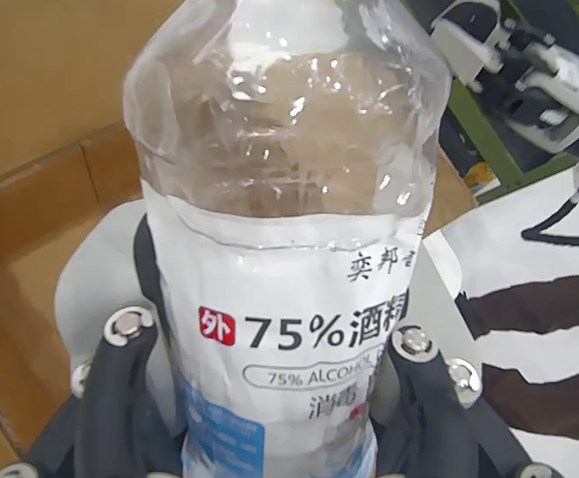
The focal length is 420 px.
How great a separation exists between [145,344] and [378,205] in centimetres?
5.5

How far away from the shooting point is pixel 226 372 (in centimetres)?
8.4

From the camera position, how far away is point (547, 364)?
4.633 ft

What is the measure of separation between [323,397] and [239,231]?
43 mm

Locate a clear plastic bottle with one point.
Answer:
[276, 169]

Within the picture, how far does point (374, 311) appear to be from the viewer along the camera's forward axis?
0.081 m

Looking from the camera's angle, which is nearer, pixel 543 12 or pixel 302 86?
pixel 302 86

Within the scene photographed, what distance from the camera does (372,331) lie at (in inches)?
3.30

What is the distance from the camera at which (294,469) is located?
9.7cm

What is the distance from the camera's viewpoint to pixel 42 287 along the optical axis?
43.5 cm

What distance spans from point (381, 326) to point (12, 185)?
1.104 ft

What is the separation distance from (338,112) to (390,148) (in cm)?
1.1

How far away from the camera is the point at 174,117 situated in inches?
2.63

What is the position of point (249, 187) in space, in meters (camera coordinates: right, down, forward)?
(-0.006, -0.008, 0.064)

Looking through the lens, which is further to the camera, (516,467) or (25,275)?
(25,275)

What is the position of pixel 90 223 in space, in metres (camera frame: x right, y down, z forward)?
(-0.228, -0.017, 0.470)

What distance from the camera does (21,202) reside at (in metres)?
0.348

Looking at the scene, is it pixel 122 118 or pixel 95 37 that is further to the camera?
pixel 122 118
